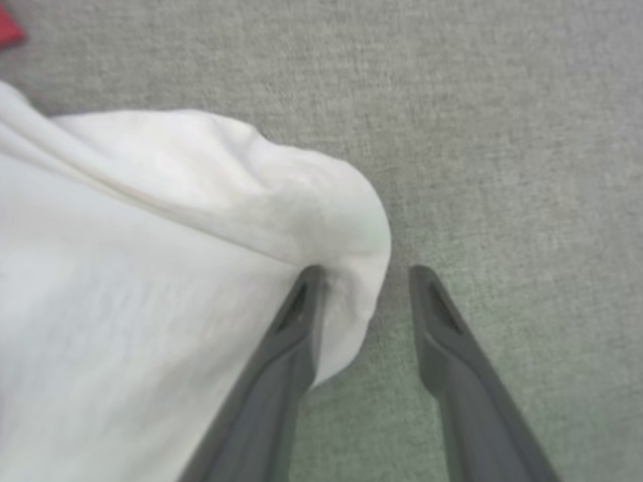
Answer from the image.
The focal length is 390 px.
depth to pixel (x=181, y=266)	10 cm
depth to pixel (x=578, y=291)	10 cm
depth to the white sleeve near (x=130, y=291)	10 cm
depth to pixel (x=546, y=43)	11 cm
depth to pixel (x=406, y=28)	11 cm
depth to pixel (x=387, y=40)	11 cm
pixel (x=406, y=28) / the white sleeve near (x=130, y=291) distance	10 cm
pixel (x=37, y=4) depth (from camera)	10 cm
